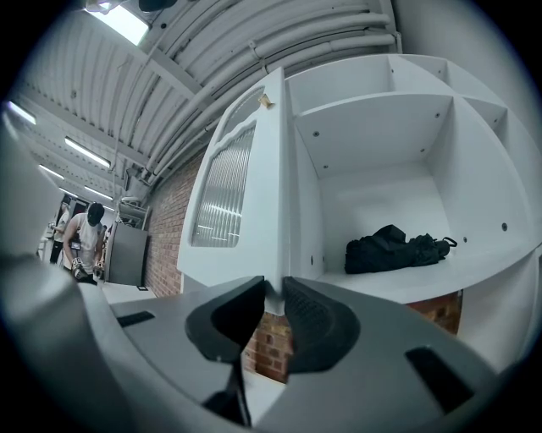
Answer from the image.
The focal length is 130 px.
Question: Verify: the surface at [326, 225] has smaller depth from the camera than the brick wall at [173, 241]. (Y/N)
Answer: Y

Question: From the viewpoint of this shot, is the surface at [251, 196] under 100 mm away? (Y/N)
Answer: N

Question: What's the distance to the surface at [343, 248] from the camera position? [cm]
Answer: about 32.0 cm

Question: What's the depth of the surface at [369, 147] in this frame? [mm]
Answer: about 267 mm

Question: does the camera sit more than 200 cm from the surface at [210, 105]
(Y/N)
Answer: N

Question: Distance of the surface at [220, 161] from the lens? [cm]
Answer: about 28.2 cm

